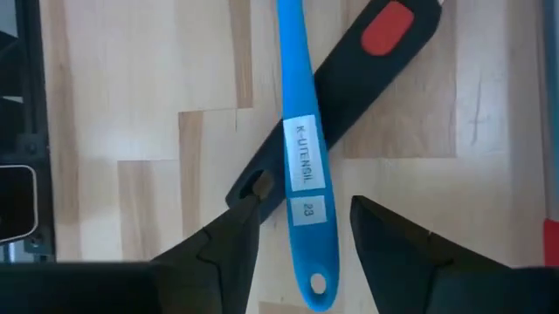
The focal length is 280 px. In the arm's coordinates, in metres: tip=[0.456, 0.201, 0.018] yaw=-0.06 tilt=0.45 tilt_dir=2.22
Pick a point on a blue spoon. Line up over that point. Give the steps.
Blue spoon: pixel (311, 206)
Where the gripper would land: (307, 206)
Gap right in the image ≈ 0.005 m
Gap up in the image ≈ 0.003 m
Image right, in the arm's axes = (cos(yaw), sin(yaw)) = (cos(-0.06), sin(-0.06)) = (0.998, -0.060)
Image up, in the arm's axes = (-sin(yaw), cos(yaw)) = (0.060, 0.998)
Move = gap right × image right + gap up × image up = 0.005 × (0.998, -0.060) + 0.003 × (0.060, 0.998) = (0.005, 0.003) m
New position = tip + move = (0.456, 0.201) + (0.005, 0.003) = (0.461, 0.204) m
Distance to move = √(0.005² + 0.003²) = 0.006 m
Lined up before the move (within 0.02 m)? 0.006 < 0.02, so yes
